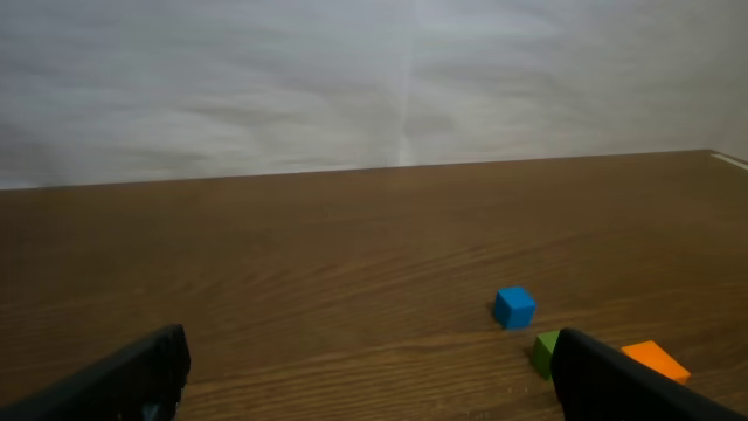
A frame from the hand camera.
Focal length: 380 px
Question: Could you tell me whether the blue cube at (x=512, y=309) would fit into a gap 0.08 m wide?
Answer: yep

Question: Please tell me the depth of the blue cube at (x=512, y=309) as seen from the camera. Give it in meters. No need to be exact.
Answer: 0.34 m

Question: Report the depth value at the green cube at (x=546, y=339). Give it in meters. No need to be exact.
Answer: 0.31 m

